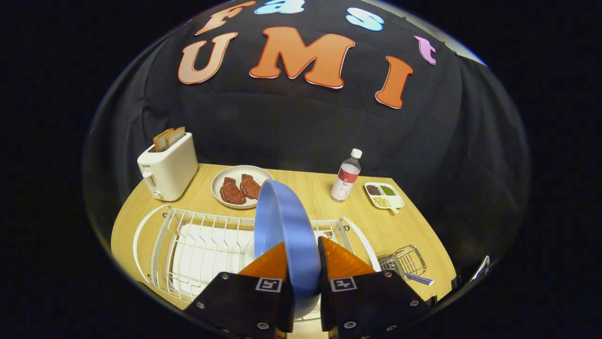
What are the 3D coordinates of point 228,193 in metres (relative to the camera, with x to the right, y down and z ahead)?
(-0.219, 0.059, 0.399)

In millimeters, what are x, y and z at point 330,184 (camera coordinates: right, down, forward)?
(92, 38, 561)

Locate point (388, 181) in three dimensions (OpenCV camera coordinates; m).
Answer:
(0.394, 0.034, 0.660)

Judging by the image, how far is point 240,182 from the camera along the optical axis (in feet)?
1.519

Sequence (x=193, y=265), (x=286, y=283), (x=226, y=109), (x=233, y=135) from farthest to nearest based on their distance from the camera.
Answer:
1. (x=233, y=135)
2. (x=226, y=109)
3. (x=193, y=265)
4. (x=286, y=283)

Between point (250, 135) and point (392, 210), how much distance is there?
0.620 meters

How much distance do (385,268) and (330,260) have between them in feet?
0.880

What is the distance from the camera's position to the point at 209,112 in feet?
1.599

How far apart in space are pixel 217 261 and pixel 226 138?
53.3cm

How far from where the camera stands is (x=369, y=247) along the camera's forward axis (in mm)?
202

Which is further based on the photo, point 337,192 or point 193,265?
point 337,192

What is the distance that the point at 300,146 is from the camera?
624 millimetres

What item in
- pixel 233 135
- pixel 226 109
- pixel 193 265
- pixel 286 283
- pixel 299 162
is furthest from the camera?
pixel 299 162

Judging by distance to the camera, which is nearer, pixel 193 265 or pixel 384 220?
pixel 193 265

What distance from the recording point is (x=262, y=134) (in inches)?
22.78

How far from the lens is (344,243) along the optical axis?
0.896 feet

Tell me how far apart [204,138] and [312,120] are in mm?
471

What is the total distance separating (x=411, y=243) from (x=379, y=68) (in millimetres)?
724

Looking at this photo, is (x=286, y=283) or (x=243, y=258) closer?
(x=286, y=283)

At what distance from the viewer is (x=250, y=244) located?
0.928ft

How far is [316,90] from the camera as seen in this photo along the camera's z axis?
0.481 meters

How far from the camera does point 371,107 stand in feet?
1.731

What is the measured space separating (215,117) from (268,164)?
1.086ft
